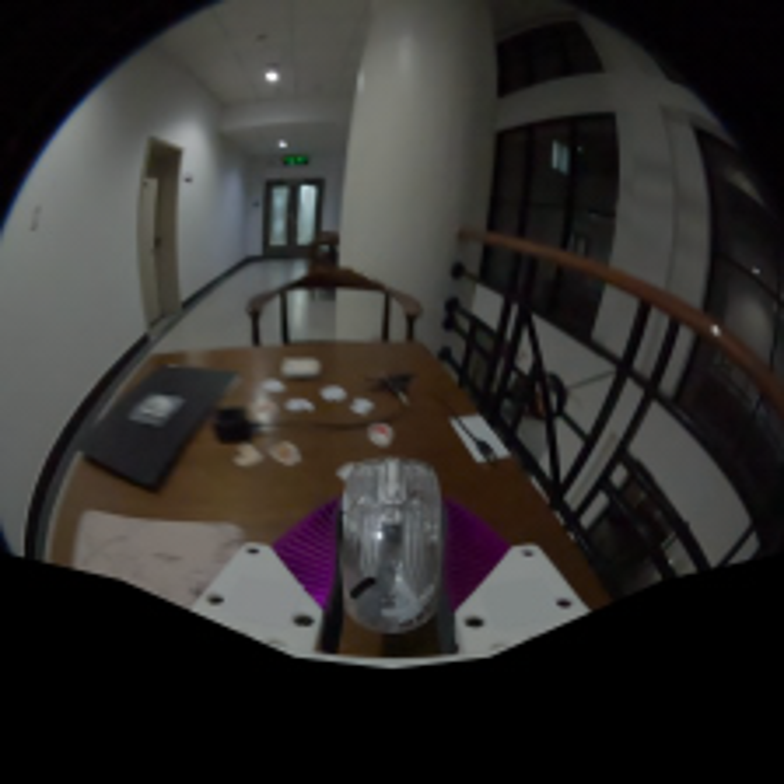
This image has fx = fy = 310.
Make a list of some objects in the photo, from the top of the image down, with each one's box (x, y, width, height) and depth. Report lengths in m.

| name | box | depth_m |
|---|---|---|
| wooden chair | [245, 266, 179, 80] | 1.290 |
| white case | [280, 357, 42, 21] | 0.574 |
| white card | [322, 385, 24, 17] | 0.532 |
| white card | [350, 399, 24, 17] | 0.507 |
| white card | [452, 416, 59, 46] | 0.490 |
| small round sticker | [368, 424, 24, 24] | 0.449 |

